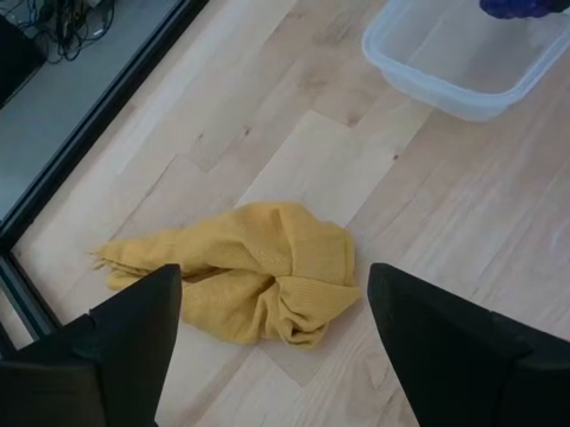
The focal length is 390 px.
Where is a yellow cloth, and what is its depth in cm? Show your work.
Pixel: (252, 273)
Edge pixels: (226, 211), (226, 341)
Size in the image = 341 - 211 = 130 px
Actual size ≈ 9.6 cm
Depth = focal length × actual size / size in the image = 390 × 9.6 / 130 = 28.8 cm
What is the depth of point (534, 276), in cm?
24.2
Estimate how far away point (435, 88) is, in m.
0.256
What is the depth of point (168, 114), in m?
0.422
